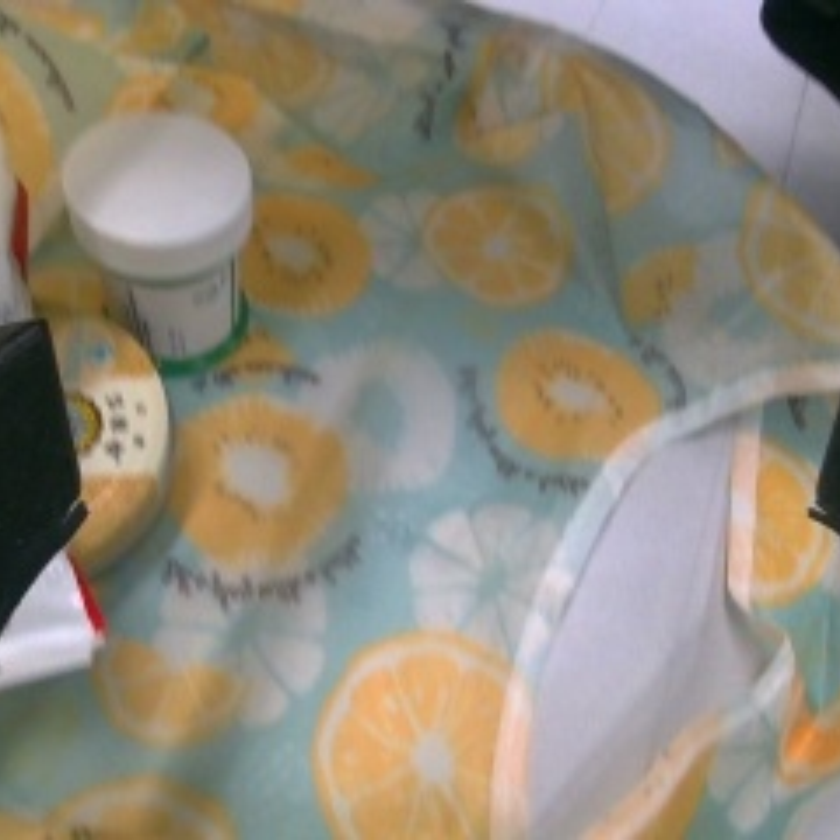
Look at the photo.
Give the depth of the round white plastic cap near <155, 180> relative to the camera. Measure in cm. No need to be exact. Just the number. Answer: 17
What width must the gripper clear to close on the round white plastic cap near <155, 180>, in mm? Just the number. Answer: 39
